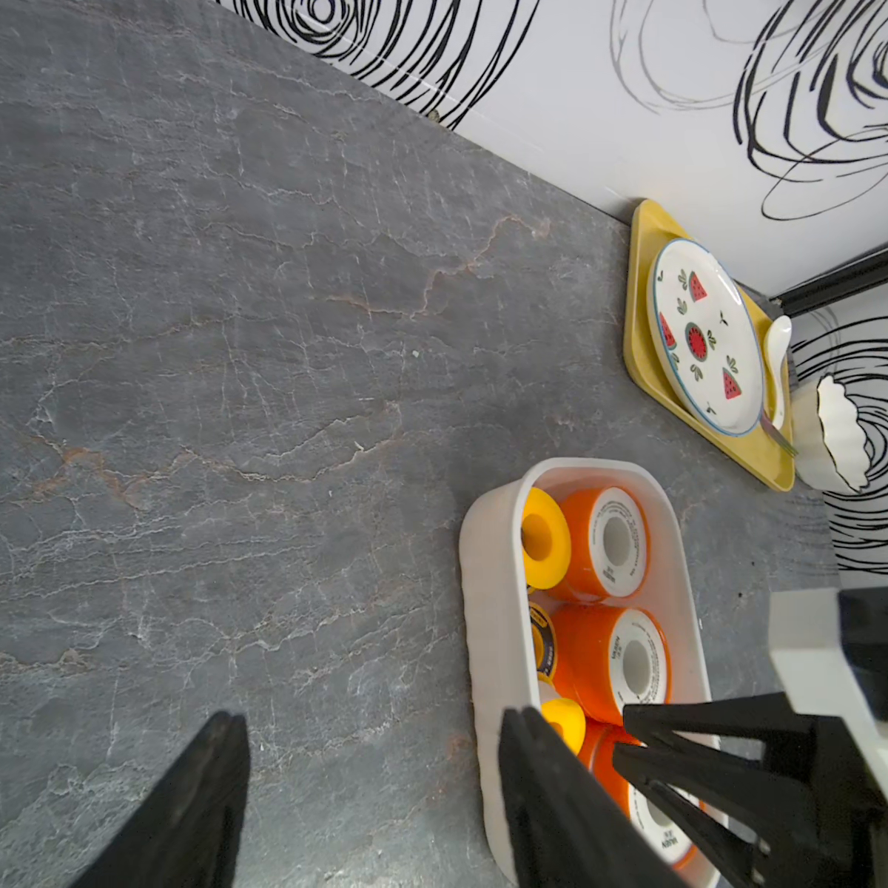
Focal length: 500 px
What distance lies between the yellow spool near (542, 519) and the tips of the gripper? (Unit: cm)
24.4 centimeters.
